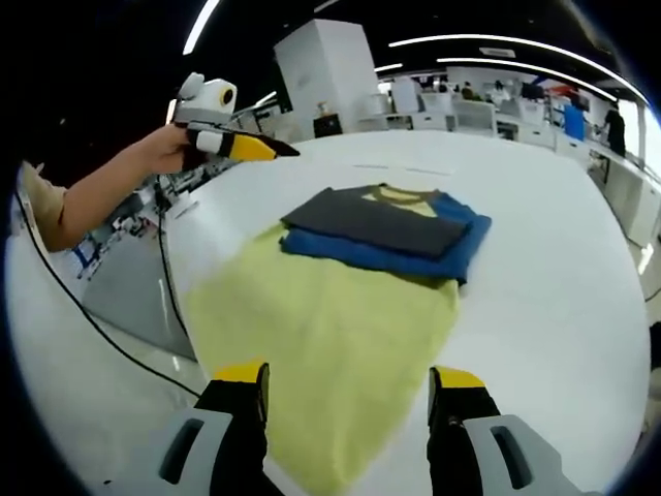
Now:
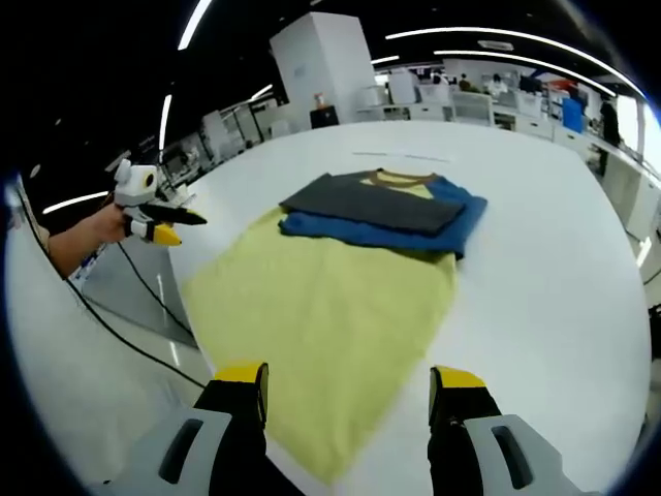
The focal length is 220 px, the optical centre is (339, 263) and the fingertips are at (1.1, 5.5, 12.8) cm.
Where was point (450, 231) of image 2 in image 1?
[453, 255]
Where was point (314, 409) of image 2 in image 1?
[312, 430]
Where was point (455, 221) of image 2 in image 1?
[459, 243]
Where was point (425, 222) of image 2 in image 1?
[427, 244]
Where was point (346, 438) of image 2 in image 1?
[345, 458]
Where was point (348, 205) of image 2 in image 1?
[350, 223]
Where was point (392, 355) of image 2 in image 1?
[392, 382]
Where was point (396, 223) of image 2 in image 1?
[398, 244]
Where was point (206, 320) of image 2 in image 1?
[205, 335]
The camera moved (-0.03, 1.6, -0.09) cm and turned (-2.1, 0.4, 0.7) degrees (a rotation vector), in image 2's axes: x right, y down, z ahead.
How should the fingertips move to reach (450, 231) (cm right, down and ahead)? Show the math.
In image 1: (453, 255)
Lens distortion: too large to triangulate
Depth by eye ≈ 22.2 cm
Right of the camera ≈ 12.4 cm
Down from the camera ≈ -3.5 cm
From the fingertips = (right, down, depth) - fingertips = (12.4, -3.5, 22.2) - (1.1, 5.5, 12.8) = (11.3, -9.0, 9.4) cm
Between the fingers? no
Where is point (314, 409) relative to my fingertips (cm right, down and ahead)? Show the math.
In image 1: (312, 430)
Lens distortion: too large to triangulate
Depth by eye ≈ 13.5 cm
Right of the camera ≈ -1.9 cm
Down from the camera ≈ 10.8 cm
From the fingertips = (right, down, depth) - fingertips = (-1.9, 10.8, 13.5) - (1.1, 5.5, 12.8) = (-3.0, 5.3, 0.7) cm
Between the fingers? no
